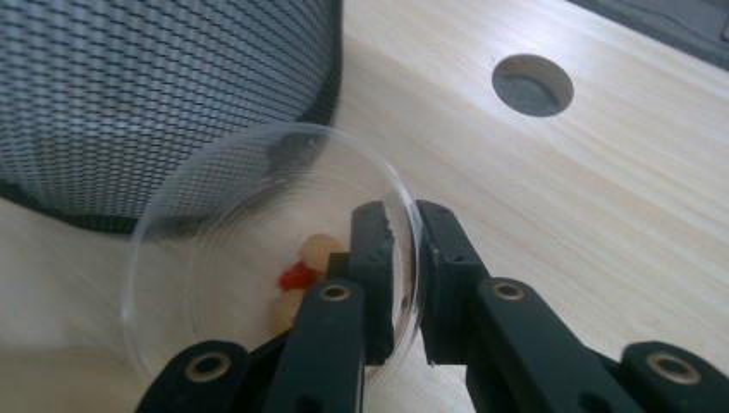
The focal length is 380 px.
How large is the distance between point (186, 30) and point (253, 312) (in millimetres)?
114

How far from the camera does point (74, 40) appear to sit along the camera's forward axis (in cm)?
8.6

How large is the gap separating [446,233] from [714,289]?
17.8 cm

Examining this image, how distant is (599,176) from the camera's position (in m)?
0.20

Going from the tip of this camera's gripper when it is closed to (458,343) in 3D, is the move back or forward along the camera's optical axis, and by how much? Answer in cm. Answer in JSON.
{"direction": "back", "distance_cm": 3.4}

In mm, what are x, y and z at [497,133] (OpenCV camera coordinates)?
(76, -41, 212)

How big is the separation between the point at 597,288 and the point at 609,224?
3.6 cm

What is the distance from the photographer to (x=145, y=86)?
103mm

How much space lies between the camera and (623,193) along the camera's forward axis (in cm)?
19.8

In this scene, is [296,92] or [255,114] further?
[296,92]

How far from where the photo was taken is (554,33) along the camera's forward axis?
0.24 m

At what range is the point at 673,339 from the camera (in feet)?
0.55

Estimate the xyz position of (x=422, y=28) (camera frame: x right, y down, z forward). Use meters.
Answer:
(0.038, -0.117, 0.245)

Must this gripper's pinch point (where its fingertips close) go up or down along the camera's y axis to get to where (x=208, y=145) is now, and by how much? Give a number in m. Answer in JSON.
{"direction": "up", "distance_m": 0.026}

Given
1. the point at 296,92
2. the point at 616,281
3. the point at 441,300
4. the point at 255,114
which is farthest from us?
the point at 616,281

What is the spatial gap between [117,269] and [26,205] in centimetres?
4.5

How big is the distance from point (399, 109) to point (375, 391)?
0.15 meters

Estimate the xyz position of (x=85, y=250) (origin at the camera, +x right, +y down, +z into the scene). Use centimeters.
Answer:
(-13.6, 2.2, 18.1)

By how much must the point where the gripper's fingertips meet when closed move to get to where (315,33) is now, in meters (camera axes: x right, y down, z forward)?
(-0.028, -0.075, 0.036)

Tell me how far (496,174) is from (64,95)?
0.599 feet

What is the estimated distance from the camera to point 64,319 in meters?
0.17

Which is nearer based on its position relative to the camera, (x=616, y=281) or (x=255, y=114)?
(x=255, y=114)

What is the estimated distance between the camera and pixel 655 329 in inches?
6.71

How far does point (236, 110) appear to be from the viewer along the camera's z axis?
0.13 meters

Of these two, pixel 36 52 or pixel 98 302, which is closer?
pixel 36 52

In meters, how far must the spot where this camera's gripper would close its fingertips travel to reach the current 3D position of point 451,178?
0.10

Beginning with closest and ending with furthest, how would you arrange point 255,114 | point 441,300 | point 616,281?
1. point 441,300
2. point 255,114
3. point 616,281
